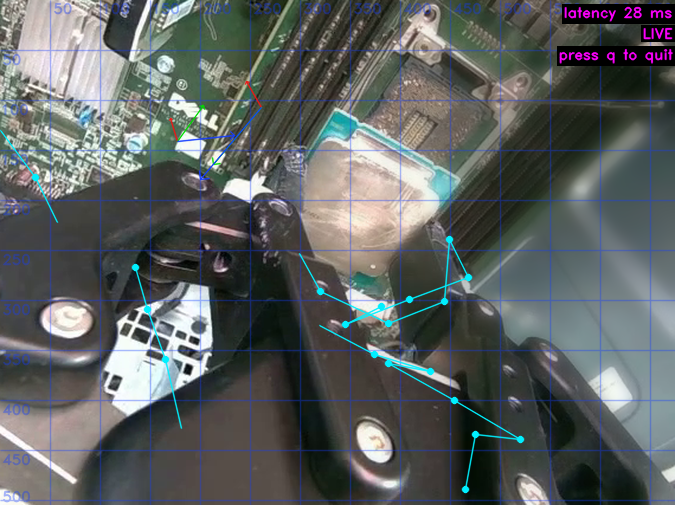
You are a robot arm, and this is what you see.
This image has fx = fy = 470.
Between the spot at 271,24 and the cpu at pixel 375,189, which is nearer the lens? the cpu at pixel 375,189
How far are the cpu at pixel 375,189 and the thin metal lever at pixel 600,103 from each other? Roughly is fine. 16 centimeters
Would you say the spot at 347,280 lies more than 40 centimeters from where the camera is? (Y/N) N
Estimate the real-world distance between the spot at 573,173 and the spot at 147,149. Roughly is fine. 23 centimeters
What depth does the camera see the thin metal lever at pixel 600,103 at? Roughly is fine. 23 centimeters
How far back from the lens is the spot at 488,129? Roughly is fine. 24 centimeters
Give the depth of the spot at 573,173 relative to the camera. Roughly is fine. 25 centimeters
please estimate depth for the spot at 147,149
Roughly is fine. 24 centimeters
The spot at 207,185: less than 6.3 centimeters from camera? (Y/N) N
